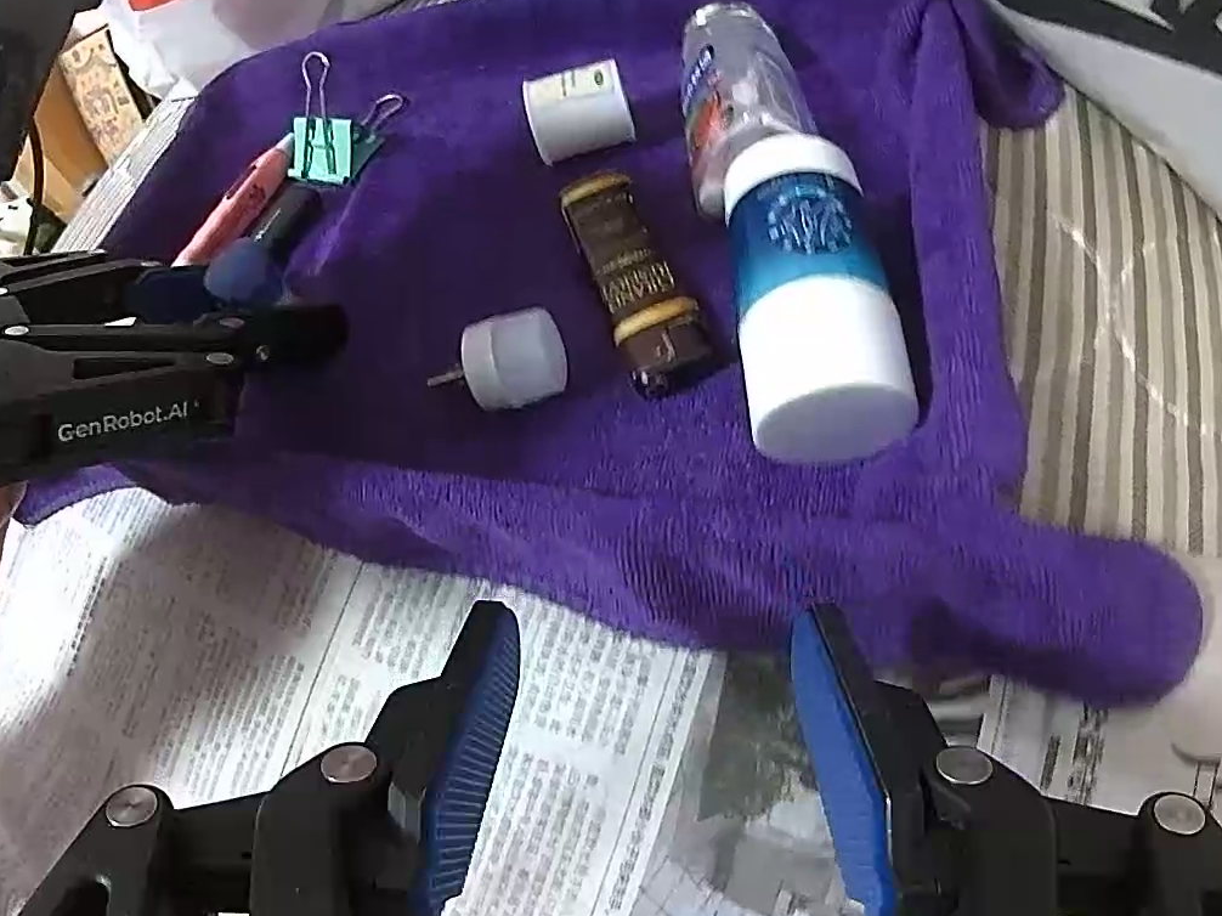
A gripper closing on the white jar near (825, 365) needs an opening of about 1.3 inches.
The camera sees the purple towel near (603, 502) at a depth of 5.5 inches.
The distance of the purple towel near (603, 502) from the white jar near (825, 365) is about 2.0 inches.
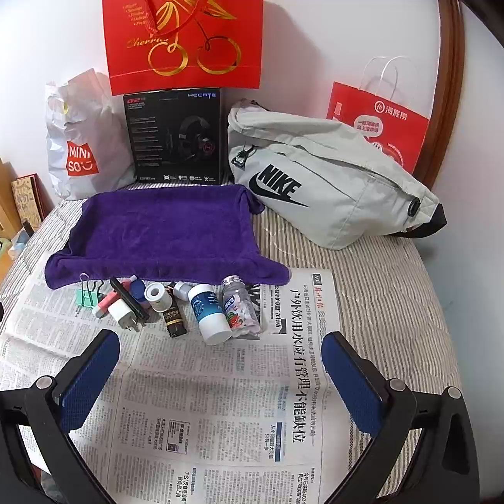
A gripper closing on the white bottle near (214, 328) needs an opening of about 1.3 inches.
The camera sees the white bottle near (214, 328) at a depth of 10.9 inches.
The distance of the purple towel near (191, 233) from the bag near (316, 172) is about 9.6 inches.
